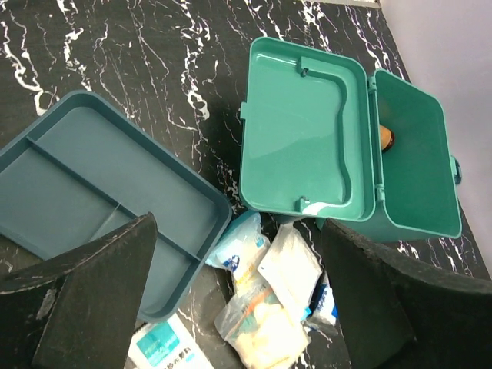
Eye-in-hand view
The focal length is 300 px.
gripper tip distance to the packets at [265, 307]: 23.1 centimeters
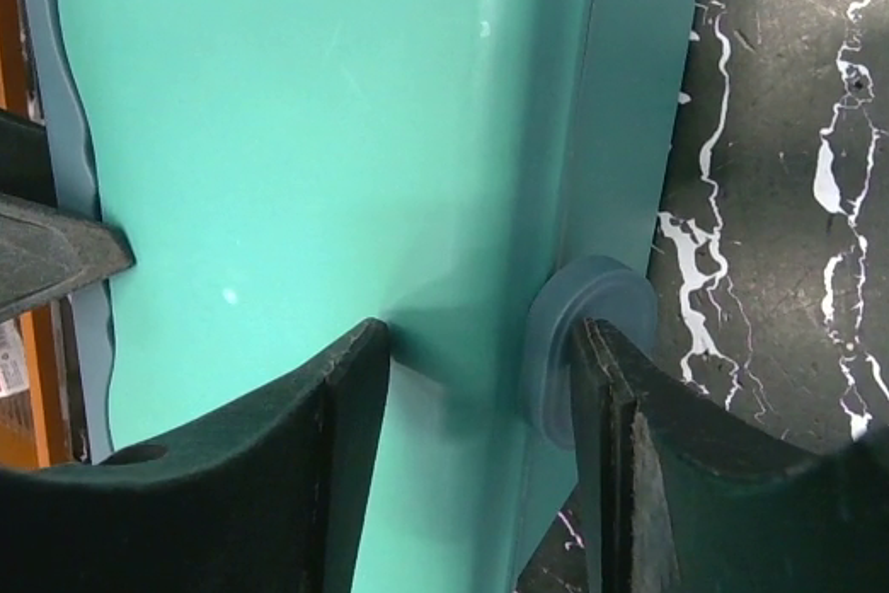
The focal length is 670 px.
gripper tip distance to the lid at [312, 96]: 6.2 centimeters
